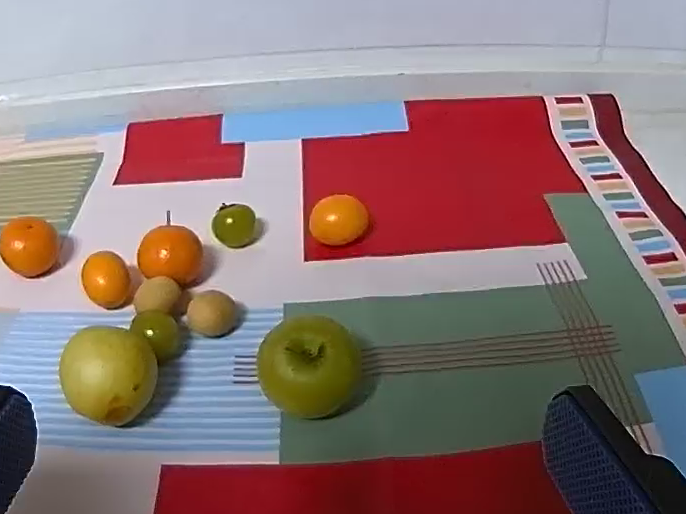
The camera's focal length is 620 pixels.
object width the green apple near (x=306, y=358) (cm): 4.6
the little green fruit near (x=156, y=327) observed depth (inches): 12.4
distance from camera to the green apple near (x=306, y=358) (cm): 27.0
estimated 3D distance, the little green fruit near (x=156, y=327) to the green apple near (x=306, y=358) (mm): 90
